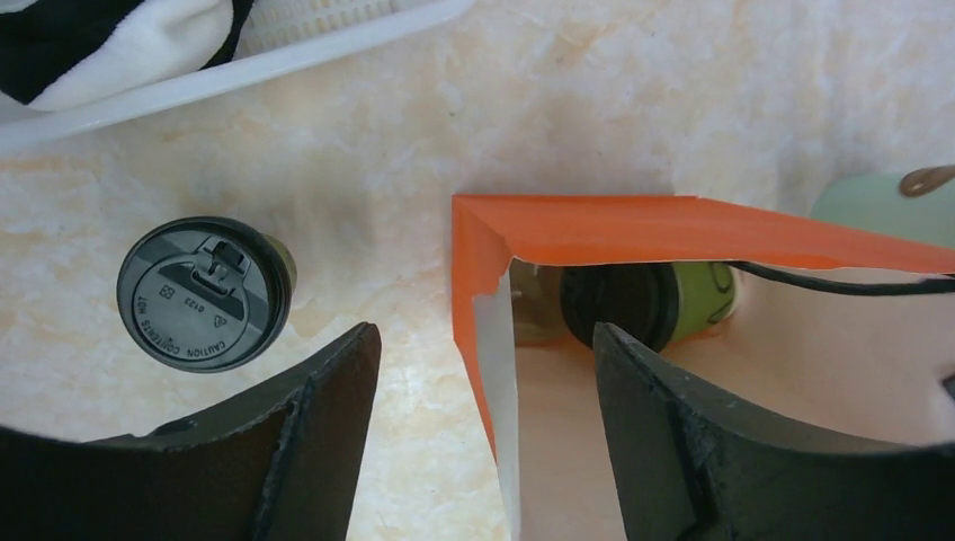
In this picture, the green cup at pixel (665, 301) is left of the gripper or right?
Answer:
Right.
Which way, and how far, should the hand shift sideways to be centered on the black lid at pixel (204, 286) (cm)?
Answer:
15.5 cm left.
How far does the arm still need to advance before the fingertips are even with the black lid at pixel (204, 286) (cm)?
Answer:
8.3 cm.
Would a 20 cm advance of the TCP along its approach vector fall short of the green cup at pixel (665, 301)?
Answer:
No.
